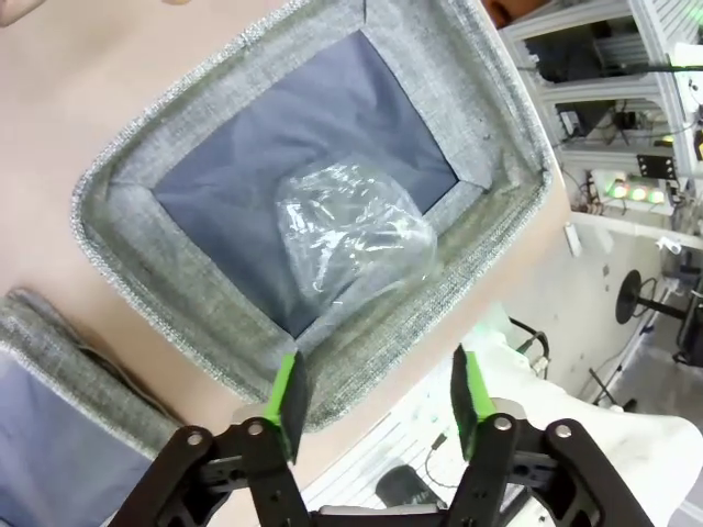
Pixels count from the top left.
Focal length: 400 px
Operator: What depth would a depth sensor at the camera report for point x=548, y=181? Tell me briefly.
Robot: The camera is 29.3 centimetres from point x=548, y=181.
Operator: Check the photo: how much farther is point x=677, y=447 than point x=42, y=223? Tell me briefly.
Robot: 4.8 centimetres farther.
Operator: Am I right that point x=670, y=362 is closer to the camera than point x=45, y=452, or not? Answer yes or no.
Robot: No
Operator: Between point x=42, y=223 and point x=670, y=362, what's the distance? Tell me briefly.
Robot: It's about 324.1 centimetres.
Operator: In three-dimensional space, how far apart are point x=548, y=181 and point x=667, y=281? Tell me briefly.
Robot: I'd say 313.0 centimetres.
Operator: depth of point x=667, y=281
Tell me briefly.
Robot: Depth: 243.9 centimetres.
